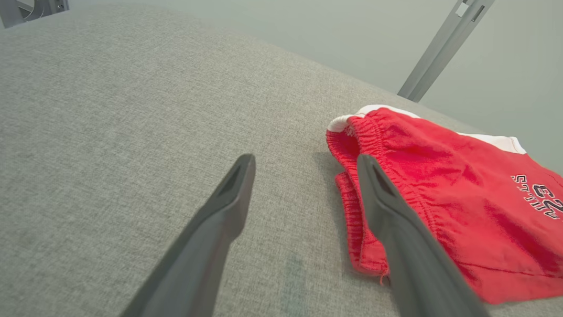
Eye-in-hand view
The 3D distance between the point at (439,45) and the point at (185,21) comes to 55.4 cm.
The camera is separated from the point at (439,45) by 56.1 cm.
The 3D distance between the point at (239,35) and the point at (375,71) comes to 42.1 cm.
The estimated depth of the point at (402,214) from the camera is 7.4 cm.
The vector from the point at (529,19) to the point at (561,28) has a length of 7.5 cm.
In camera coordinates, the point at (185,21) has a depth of 33.2 cm.
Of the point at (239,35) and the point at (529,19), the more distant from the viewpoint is the point at (529,19).
